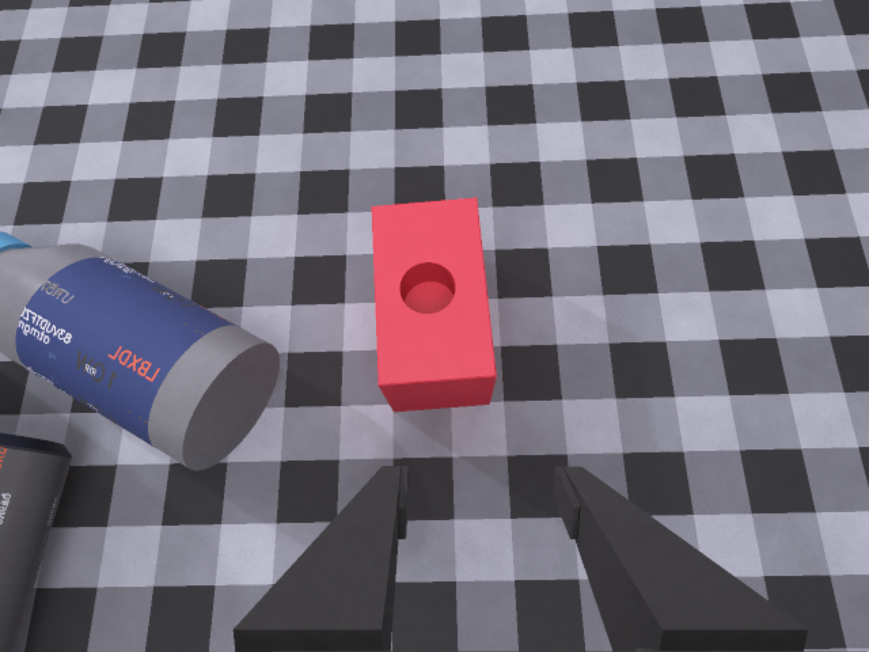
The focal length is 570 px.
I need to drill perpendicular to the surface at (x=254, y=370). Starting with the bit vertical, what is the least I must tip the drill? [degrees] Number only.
90

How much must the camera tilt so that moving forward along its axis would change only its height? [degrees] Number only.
19

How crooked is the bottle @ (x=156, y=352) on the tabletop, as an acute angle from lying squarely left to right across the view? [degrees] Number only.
29

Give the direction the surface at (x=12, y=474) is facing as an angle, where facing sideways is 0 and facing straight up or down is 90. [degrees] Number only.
31

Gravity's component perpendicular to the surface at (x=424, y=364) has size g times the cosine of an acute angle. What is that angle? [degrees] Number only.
0

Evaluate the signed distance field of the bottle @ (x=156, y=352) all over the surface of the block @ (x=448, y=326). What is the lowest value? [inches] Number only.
1.7

